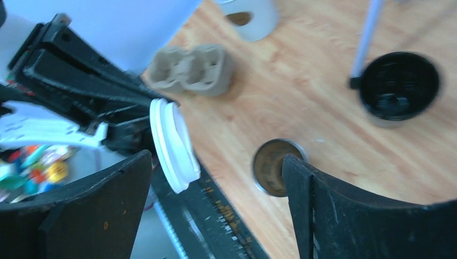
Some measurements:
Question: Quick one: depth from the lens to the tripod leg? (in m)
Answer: Around 0.342 m.

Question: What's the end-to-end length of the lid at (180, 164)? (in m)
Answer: It's 0.081 m long.

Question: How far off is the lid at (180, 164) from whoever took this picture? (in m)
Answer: I'd estimate 0.193 m.

